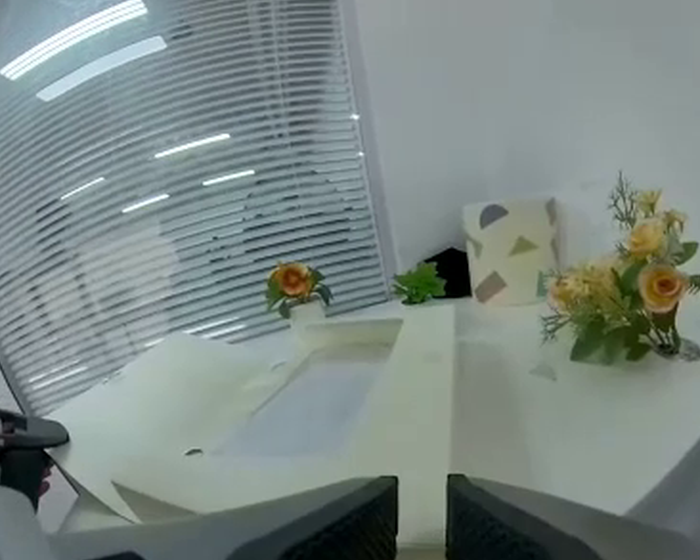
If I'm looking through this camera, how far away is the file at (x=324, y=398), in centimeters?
Its depth is about 30.2 cm.
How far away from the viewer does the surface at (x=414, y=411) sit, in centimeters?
14.6 cm or so.
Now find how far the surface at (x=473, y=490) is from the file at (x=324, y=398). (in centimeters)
Close to 24.4 cm.
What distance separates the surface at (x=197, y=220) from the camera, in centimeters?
Somewhere near 62.3 cm.
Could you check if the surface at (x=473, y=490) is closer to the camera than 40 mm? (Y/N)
N
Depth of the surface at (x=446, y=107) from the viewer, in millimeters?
633 mm, roughly.
